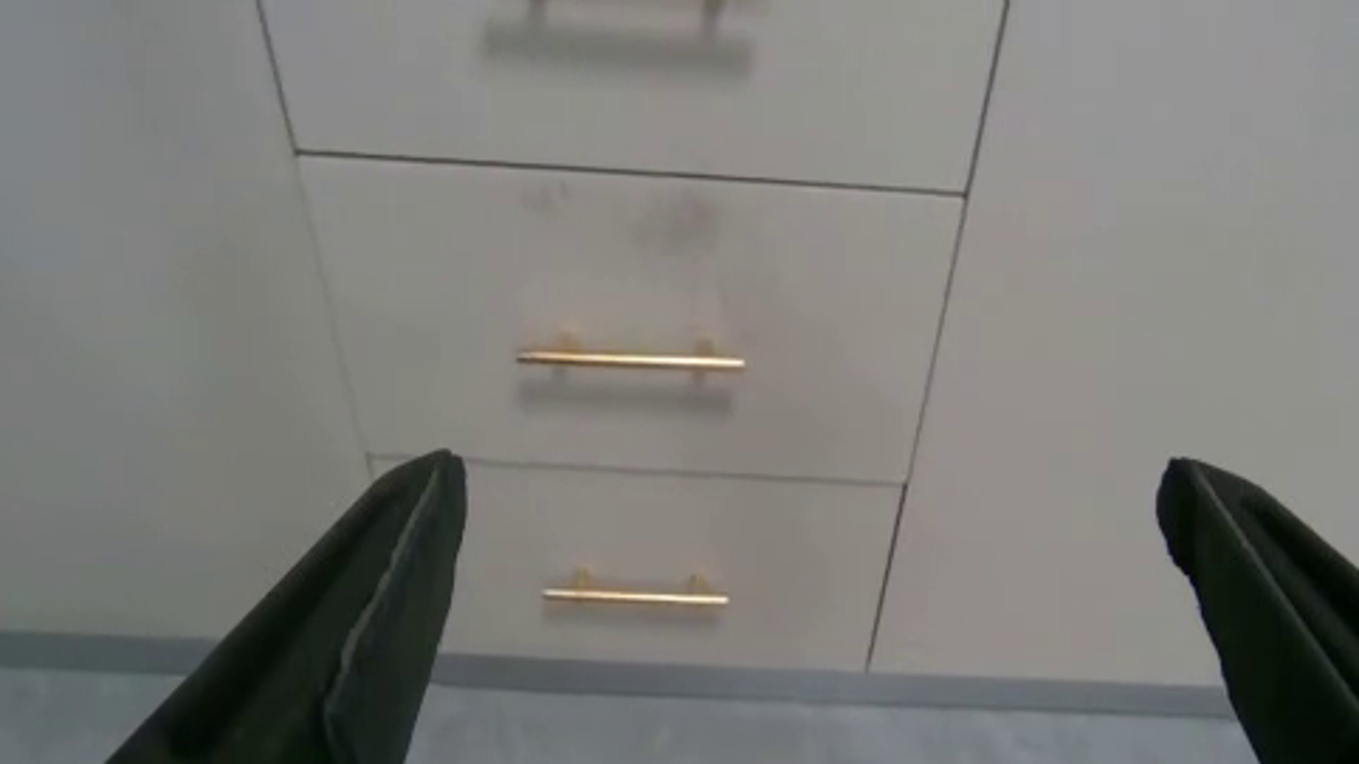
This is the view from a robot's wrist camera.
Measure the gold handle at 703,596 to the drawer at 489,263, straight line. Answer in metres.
Roughly 0.344 metres in a straight line.

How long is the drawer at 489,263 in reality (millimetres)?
Looks like 414 millimetres.

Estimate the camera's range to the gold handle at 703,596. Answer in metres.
It's roughly 0.818 metres from the lens.

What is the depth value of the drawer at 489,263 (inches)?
Estimated at 24.0 inches.

